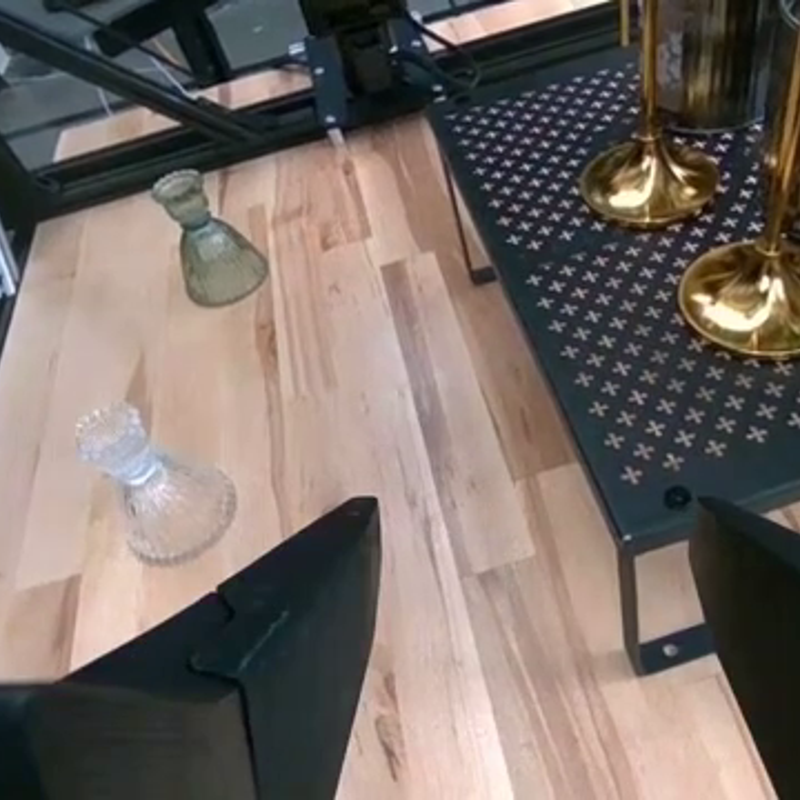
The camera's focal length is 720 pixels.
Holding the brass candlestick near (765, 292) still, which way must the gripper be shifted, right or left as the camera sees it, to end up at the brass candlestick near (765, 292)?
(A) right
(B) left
A
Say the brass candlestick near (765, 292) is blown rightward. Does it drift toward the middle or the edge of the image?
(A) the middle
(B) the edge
B
